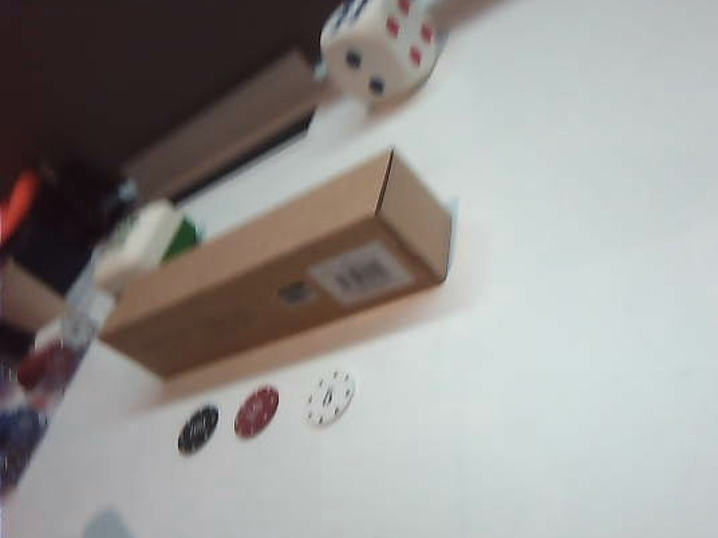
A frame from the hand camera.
Estimate the distance from the camera to the white chip. Measure in cm. Number only.
Answer: 37.2
teleop here, will the box fit between the pads at 5 cm open?
Answer: No.
